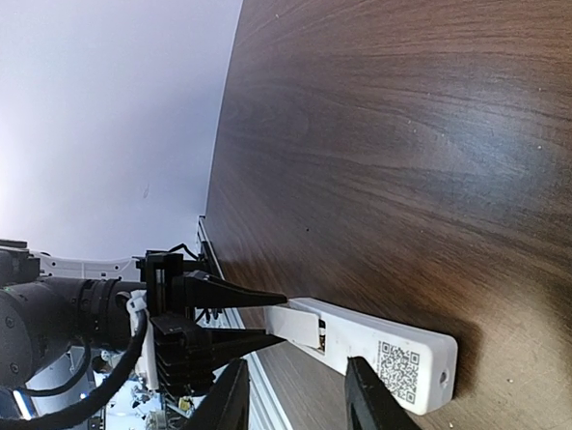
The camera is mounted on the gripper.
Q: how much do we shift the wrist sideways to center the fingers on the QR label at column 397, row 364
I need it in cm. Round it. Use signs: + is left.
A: -5
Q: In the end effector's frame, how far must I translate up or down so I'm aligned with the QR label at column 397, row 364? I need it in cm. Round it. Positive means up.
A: -4
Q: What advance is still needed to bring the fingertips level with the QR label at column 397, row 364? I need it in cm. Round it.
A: 3
